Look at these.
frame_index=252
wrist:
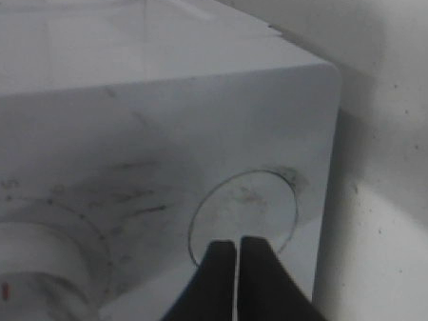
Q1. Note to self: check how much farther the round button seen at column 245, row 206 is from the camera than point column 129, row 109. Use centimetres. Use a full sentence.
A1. The depth gap between point column 129, row 109 and the farther round button seen at column 245, row 206 is 2.6 centimetres.

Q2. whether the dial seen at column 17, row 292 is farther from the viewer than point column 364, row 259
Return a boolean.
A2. false

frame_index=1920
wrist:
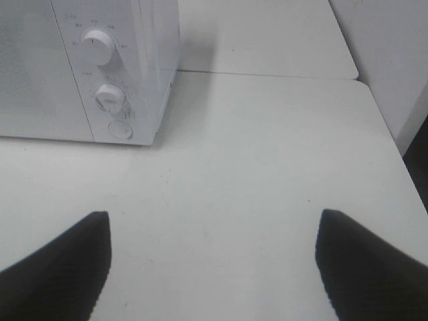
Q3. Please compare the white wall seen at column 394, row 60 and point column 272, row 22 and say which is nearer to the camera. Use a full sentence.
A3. Of point column 272, row 22 and the white wall seen at column 394, row 60, the one nearer the lens is the white wall seen at column 394, row 60.

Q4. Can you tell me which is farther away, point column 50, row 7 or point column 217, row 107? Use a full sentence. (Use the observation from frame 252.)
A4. Comparing how far point column 50, row 7 and point column 217, row 107 are from the camera, the farther is point column 50, row 7.

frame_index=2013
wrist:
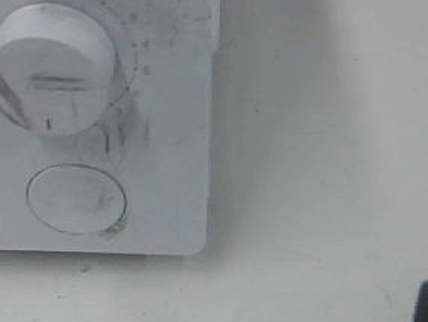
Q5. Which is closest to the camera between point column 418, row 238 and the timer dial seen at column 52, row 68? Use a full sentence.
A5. Of point column 418, row 238 and the timer dial seen at column 52, row 68, nearest the camera position is the timer dial seen at column 52, row 68.

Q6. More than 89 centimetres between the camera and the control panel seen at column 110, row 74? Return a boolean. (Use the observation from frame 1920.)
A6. false

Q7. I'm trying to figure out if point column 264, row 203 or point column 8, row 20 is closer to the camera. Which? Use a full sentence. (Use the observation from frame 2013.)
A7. Checking point column 264, row 203 against point column 8, row 20, the one with less depth is point column 8, row 20.

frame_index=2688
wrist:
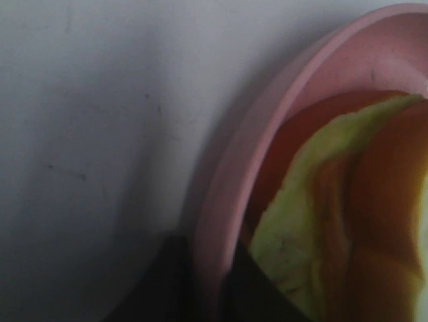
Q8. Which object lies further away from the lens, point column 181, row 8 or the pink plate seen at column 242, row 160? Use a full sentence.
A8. Given point column 181, row 8 and the pink plate seen at column 242, row 160, the farther one from the lens is point column 181, row 8.

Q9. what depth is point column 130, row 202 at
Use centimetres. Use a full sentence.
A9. Point column 130, row 202 appears at a camera distance of 12.1 centimetres.

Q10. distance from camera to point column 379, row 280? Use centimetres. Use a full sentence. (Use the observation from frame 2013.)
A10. In camera coordinates, point column 379, row 280 has a depth of 31.1 centimetres.

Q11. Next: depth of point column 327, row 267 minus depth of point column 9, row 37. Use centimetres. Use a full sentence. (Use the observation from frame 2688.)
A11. Relative to the camera, point column 327, row 267 is deeper than point column 9, row 37 by 2.3 centimetres.

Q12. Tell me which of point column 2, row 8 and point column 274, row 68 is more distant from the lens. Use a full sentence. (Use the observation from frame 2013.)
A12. Of point column 2, row 8 and point column 274, row 68, the more remote from the camera is point column 274, row 68.

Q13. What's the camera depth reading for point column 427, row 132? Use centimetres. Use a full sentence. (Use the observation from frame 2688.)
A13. Point column 427, row 132 has a depth from the camera of 12.6 centimetres.

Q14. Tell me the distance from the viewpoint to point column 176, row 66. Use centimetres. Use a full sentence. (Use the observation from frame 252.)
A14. Point column 176, row 66 lies at roughly 12.0 centimetres from the camera.

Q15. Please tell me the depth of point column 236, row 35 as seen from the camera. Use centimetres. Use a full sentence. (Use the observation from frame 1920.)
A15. Judging by eye, point column 236, row 35 is 84.0 centimetres from the camera.

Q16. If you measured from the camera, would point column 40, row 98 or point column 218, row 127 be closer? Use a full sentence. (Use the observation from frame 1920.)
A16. Between point column 218, row 127 and point column 40, row 98, the nearer to the camera turns out to be point column 40, row 98.

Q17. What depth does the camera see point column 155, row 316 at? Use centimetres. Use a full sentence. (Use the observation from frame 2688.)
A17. Looking through the camera, point column 155, row 316 is about 7.5 centimetres away.

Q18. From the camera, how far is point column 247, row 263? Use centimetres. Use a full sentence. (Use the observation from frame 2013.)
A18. The z-distance from the camera to point column 247, row 263 is 31.4 centimetres.

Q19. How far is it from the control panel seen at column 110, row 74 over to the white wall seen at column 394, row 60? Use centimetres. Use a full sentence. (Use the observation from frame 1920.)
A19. The distance of the control panel seen at column 110, row 74 from the white wall seen at column 394, row 60 is about 48.0 centimetres.

